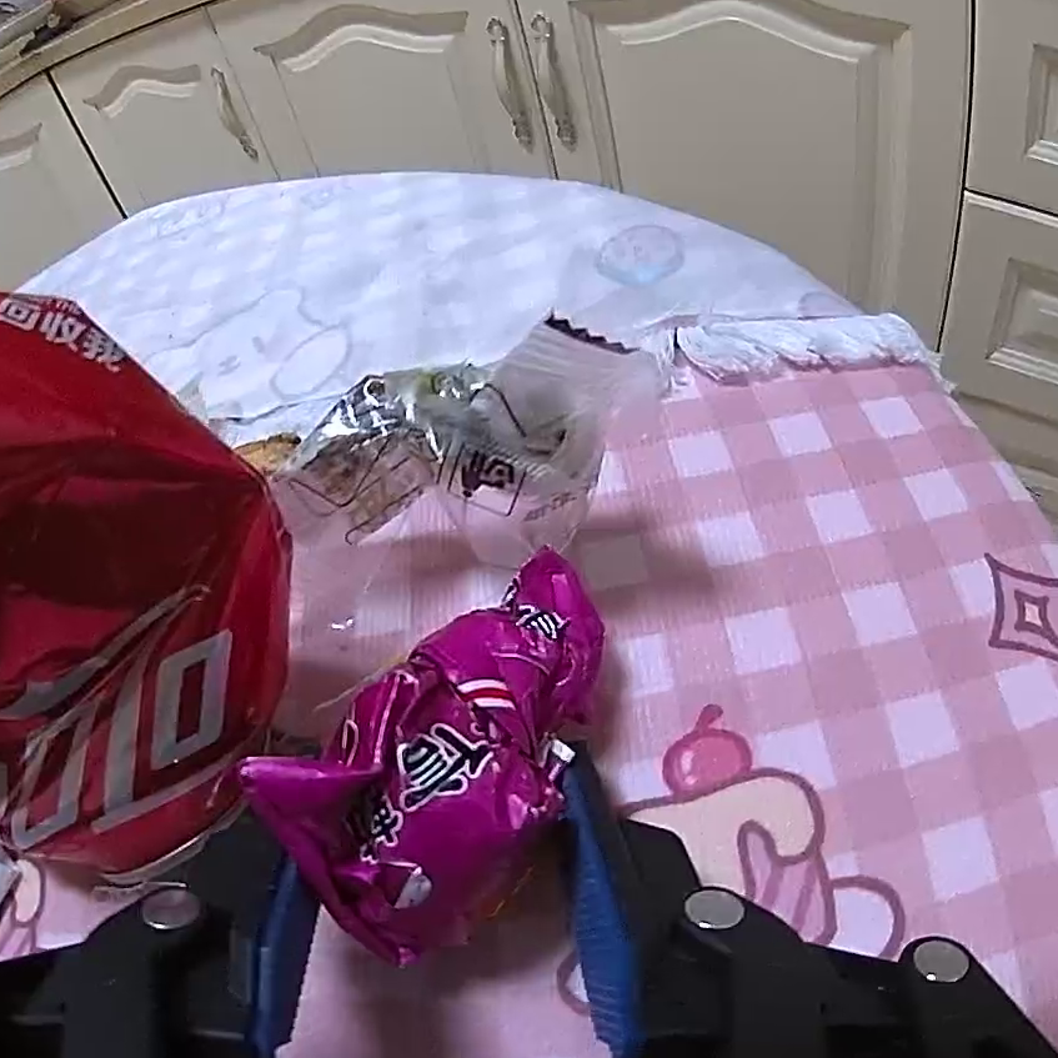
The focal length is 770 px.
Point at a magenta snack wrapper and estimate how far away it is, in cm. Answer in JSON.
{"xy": [452, 766], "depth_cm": 10.1}
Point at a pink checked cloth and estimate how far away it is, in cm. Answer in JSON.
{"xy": [877, 578], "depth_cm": 13.3}
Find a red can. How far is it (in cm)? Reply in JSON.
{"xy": [65, 603], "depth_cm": 10.8}
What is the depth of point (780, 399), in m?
0.167
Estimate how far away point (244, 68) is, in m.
0.776
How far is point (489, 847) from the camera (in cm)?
9.8
